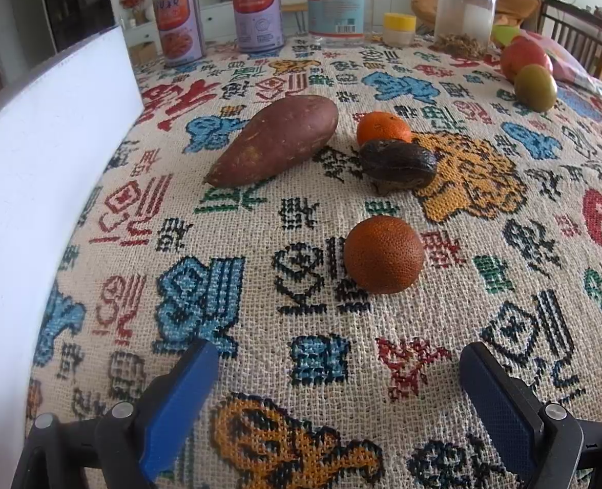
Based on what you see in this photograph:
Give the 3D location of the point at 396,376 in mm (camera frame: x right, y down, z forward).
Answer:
(34, 48, 104)

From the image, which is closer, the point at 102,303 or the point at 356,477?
the point at 356,477

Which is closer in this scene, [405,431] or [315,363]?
[405,431]

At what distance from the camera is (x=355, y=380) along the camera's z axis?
0.342 feet

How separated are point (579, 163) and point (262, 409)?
290mm

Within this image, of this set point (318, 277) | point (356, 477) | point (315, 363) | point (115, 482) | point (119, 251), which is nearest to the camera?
point (115, 482)

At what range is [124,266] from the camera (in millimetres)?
151

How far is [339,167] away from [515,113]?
199 mm

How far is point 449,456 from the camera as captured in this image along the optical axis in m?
0.082

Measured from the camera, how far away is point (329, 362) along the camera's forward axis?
0.111 metres

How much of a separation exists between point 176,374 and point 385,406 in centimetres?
7.1

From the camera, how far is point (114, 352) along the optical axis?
0.392ft

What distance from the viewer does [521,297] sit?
11.7 cm

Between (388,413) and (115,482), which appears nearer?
(115,482)

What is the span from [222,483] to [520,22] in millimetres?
2479

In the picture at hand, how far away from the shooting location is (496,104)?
24.2 centimetres

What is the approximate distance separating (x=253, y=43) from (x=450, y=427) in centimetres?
43.6

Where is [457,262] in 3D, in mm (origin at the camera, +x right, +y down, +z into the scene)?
(72, 8, 134)

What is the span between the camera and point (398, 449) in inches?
3.41

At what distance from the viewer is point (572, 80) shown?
0.998 ft

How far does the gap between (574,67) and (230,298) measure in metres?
0.564

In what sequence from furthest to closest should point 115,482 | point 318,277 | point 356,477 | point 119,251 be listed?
1. point 119,251
2. point 318,277
3. point 356,477
4. point 115,482

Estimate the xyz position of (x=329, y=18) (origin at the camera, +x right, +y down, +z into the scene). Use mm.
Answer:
(27, -288, 327)
